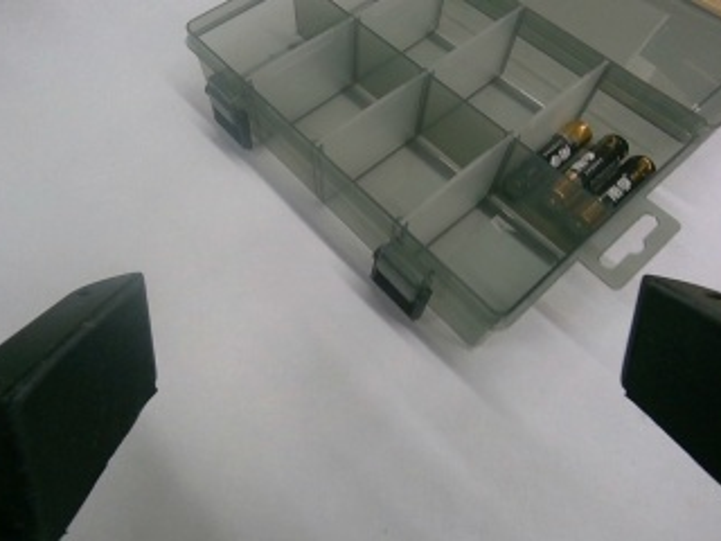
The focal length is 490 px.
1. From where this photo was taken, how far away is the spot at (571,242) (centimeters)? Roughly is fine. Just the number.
21
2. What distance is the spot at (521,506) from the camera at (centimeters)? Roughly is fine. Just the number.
18
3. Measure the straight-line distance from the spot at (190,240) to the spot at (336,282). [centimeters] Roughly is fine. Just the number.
7
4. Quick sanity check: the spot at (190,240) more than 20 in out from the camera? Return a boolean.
false
